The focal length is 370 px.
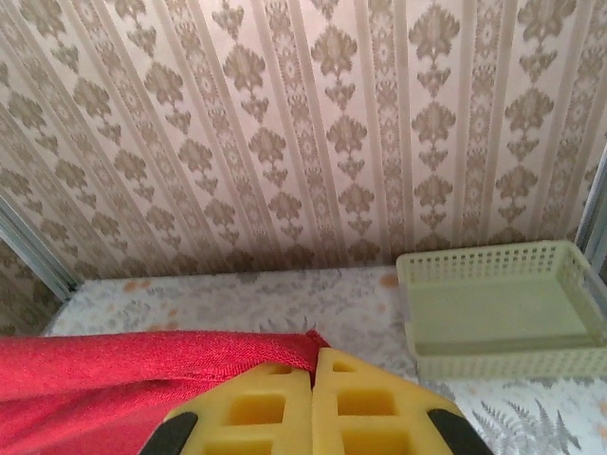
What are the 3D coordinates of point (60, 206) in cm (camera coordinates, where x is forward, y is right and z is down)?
(80.9, -54.3, -4.6)

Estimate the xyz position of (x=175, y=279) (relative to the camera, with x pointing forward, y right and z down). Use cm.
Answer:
(87.8, -31.0, 12.3)

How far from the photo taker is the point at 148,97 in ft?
2.036

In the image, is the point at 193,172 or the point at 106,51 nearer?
the point at 106,51

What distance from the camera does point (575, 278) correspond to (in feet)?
1.980

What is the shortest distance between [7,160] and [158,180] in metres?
0.319

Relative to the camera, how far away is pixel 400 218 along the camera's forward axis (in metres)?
0.726

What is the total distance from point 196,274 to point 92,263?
271 mm

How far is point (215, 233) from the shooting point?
80.7 cm

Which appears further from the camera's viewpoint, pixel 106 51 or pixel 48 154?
pixel 48 154

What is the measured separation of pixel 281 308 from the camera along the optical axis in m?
0.745

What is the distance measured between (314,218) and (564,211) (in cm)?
46.5

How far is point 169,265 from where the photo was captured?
896 mm

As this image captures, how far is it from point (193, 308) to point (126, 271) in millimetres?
258

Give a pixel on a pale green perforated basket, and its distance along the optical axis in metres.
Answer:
(512, 360), 0.508 metres

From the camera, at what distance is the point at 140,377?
0.324 feet

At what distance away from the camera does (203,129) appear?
649 mm

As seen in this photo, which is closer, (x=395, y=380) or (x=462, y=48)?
(x=395, y=380)
